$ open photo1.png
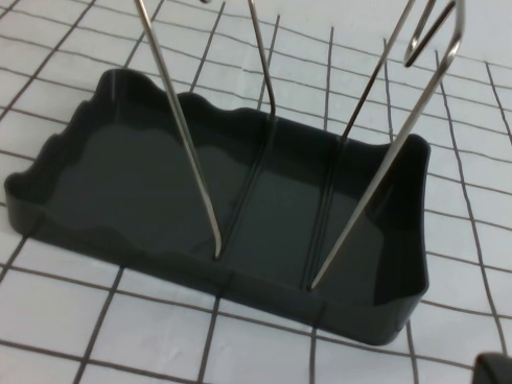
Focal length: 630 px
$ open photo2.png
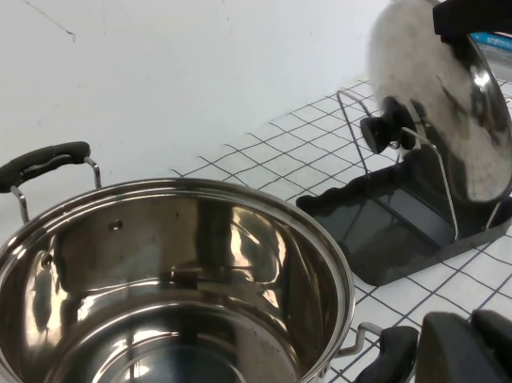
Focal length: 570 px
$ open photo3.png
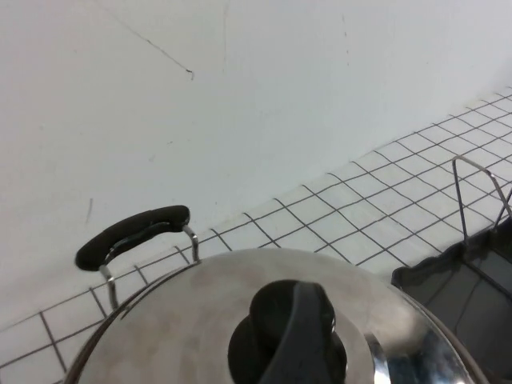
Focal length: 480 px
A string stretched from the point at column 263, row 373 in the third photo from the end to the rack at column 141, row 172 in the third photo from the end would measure 145 millimeters.
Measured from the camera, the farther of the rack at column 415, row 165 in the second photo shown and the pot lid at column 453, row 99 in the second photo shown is the rack.
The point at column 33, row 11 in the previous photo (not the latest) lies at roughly 498 millimeters from the camera.
